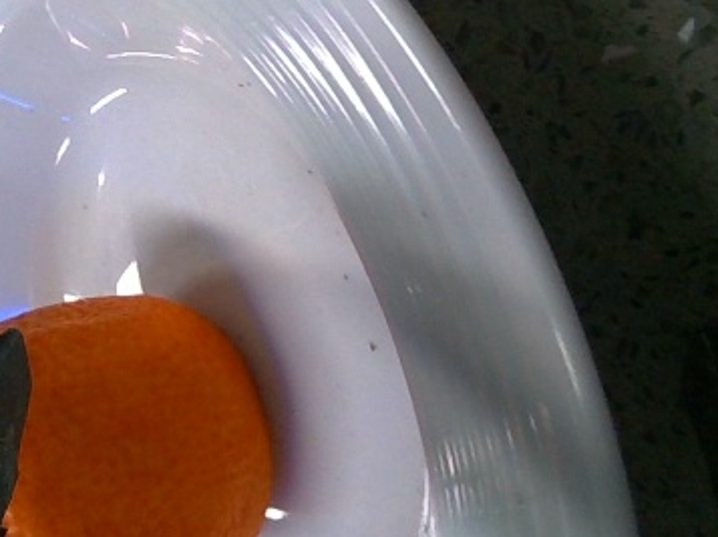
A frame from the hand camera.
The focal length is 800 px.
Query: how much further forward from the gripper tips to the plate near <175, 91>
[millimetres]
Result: 73 mm.
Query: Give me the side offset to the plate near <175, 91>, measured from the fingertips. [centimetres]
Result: Left 2.8 cm.
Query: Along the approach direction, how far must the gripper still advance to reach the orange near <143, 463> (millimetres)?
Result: 18 mm.
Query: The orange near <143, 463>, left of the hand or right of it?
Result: Left.
